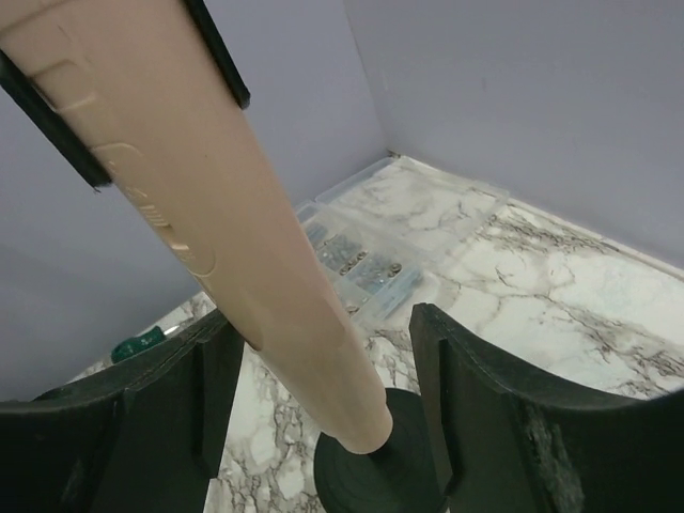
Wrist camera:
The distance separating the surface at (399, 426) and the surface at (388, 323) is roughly 4.5 inches.
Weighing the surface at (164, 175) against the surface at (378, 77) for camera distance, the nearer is the surface at (164, 175).
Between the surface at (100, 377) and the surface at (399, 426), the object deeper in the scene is the surface at (399, 426).
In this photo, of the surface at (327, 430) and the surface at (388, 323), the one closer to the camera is the surface at (327, 430).
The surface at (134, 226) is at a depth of 20.0 inches.
